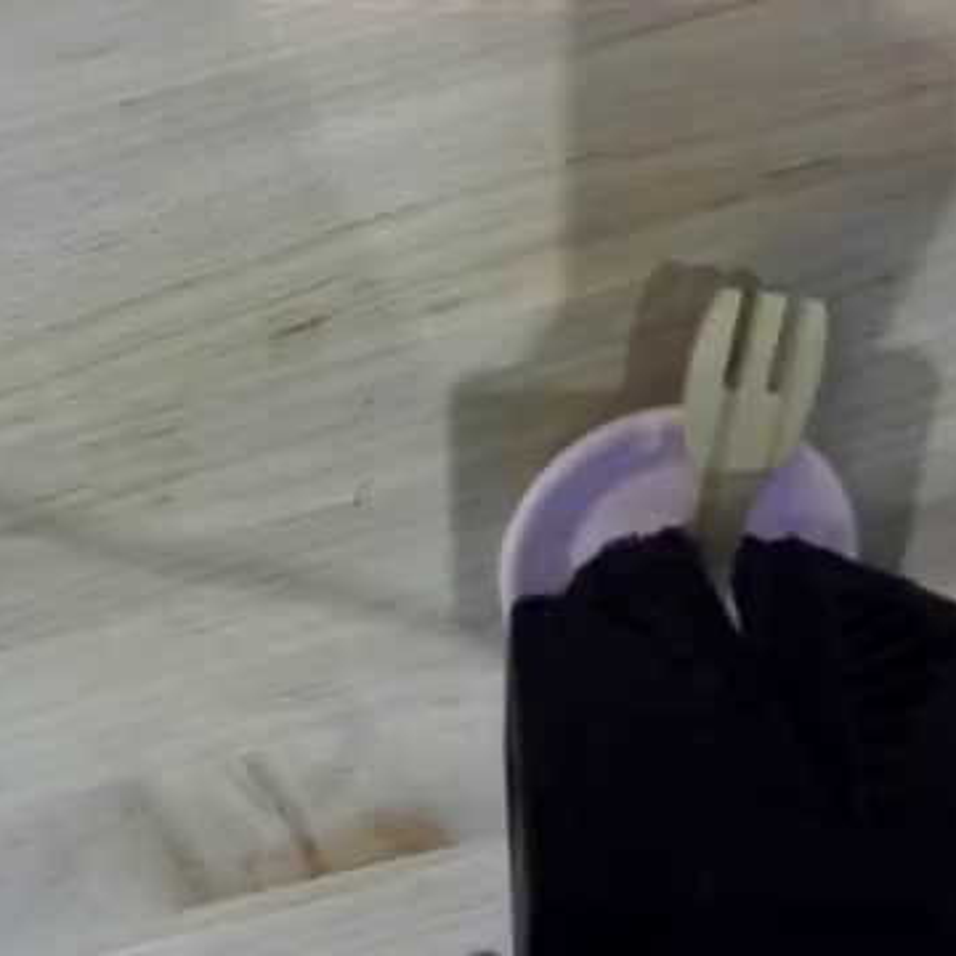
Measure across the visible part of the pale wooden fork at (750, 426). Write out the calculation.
Physical size ≈ 2.5 cm
Edge pixels: (683, 404), (799, 443)
Size in pixels = √((799 - 683)² + (443 - 404)²) = 122 px
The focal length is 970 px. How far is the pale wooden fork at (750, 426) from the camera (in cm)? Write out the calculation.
Distance from the camera = focal length · physical size / size in pixels = 970 · 2.5 / 122 = 19.9 cm
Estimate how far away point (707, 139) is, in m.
0.19
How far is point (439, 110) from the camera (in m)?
0.18
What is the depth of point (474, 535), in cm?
21.9
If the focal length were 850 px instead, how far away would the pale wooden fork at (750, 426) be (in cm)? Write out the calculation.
Distance from the camera = focal length · physical size / size in pixels = 850 · 2.5 / 122 = 17.4 cm
